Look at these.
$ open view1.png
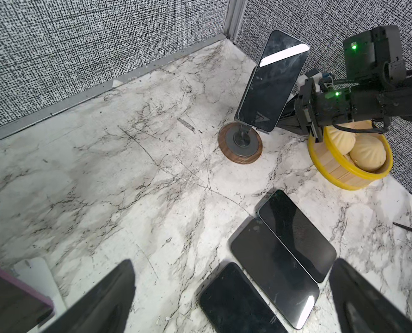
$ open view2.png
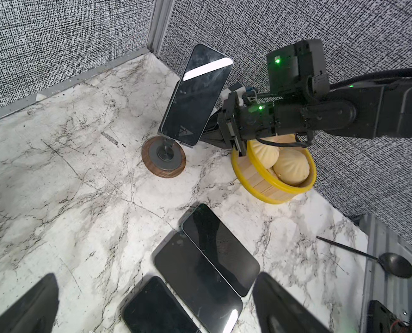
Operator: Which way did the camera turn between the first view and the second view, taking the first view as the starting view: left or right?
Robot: right
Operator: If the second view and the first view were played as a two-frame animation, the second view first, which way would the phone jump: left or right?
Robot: right
